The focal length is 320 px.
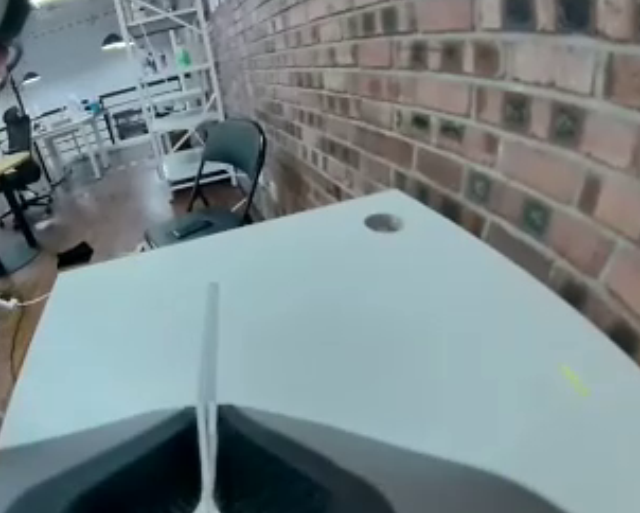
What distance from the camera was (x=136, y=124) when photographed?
4034 millimetres

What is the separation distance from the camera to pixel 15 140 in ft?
6.435

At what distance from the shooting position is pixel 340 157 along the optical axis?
87.4 centimetres

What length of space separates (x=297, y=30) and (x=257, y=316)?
0.877 metres

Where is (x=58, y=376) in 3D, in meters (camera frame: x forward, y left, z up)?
(0.248, 0.263, -0.134)

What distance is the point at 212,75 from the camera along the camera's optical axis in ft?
6.948

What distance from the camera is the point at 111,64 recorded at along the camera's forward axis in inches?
128.85

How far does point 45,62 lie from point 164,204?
10.367 ft

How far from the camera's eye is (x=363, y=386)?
0.279m

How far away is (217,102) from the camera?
2264 millimetres

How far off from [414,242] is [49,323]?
0.503 m

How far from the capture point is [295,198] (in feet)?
4.311

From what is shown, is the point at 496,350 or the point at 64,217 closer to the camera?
the point at 496,350

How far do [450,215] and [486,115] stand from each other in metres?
0.179

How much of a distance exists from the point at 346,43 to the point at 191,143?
2.863 m

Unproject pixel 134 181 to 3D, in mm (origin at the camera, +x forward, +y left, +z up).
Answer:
(2931, 1926, 818)

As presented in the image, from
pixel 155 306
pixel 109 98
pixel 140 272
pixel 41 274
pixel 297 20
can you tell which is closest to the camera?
pixel 155 306

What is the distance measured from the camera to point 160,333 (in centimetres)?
31.3

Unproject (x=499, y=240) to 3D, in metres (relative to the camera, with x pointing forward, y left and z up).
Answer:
(0.478, -0.265, 0.021)

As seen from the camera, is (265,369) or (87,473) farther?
(265,369)

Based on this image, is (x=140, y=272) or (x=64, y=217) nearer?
(x=140, y=272)

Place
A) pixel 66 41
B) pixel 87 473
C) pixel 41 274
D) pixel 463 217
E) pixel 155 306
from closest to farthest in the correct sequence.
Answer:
pixel 87 473, pixel 155 306, pixel 463 217, pixel 41 274, pixel 66 41

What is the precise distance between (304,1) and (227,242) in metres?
0.734
